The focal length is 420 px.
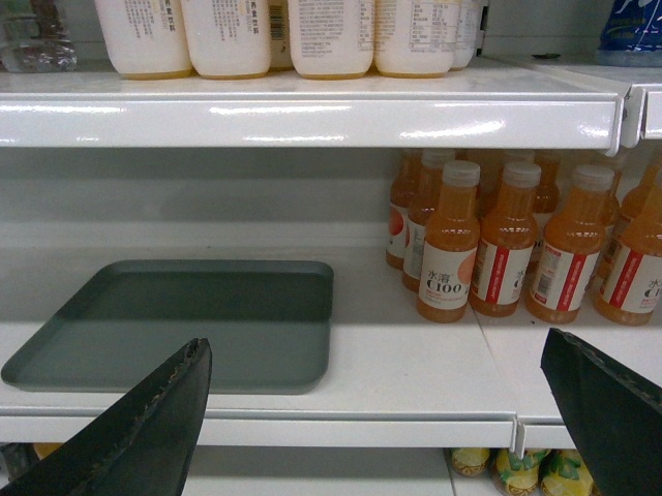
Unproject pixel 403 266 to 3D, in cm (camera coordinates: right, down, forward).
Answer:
(9.1, 1.3, 58.1)

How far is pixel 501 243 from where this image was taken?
0.485 m

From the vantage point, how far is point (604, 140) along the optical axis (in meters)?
0.259

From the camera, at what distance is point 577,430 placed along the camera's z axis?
0.294 ft

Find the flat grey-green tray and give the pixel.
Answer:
(187, 321)

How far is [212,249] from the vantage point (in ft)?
2.214

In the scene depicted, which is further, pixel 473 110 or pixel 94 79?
pixel 94 79

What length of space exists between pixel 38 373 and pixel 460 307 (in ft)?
1.564

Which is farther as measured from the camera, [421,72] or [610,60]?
[610,60]

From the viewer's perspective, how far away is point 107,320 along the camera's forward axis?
1.695 ft

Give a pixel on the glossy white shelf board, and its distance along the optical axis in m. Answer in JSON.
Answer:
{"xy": [414, 362], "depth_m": 0.460}

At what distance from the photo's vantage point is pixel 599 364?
85 millimetres

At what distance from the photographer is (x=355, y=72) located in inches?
12.23

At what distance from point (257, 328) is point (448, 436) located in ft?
0.803

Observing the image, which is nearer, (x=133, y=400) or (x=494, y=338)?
(x=133, y=400)

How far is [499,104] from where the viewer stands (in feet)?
0.831

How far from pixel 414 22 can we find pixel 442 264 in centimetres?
26.4

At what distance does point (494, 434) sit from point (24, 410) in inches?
18.05

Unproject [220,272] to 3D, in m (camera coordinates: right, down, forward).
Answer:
(-0.175, 0.023, 0.615)
